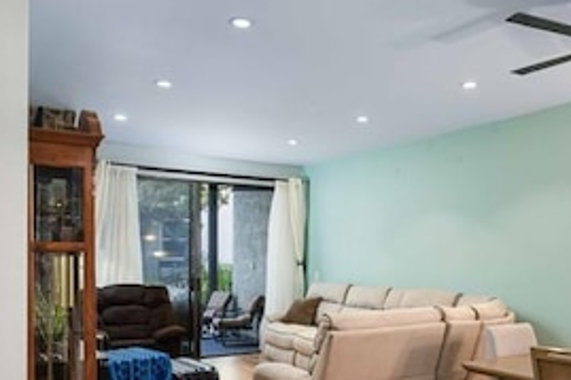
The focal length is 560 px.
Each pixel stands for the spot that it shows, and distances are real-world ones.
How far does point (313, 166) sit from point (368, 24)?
5.10 m

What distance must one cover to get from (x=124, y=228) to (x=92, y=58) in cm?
340

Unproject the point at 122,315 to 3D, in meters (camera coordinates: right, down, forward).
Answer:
(-1.74, 1.43, 6.56)

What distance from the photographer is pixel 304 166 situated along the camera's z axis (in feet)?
28.1

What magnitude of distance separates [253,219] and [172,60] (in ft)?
14.4

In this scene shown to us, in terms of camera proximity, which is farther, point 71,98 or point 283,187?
point 283,187

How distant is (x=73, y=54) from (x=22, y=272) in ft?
7.27

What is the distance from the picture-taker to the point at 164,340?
6.24 meters

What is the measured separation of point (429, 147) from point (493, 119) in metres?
1.00

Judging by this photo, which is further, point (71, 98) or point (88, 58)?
point (71, 98)

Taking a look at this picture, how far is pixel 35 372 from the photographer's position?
262 centimetres

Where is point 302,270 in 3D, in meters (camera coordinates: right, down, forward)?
(0.30, 1.21, 8.29)

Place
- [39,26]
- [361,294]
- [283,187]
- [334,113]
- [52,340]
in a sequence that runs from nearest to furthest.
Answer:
[52,340], [39,26], [334,113], [361,294], [283,187]

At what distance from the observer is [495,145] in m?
5.31

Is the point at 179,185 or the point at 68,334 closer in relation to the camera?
the point at 68,334

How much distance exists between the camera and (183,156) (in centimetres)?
782

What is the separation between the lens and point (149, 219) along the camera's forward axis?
25.2ft

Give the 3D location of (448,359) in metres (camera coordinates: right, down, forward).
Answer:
(1.21, 1.26, 3.90)

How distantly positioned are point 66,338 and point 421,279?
4239 millimetres

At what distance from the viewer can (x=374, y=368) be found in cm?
355

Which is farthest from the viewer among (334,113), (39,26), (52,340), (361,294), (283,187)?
(283,187)

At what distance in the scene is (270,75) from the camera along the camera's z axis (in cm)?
441

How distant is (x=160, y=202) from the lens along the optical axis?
305 inches
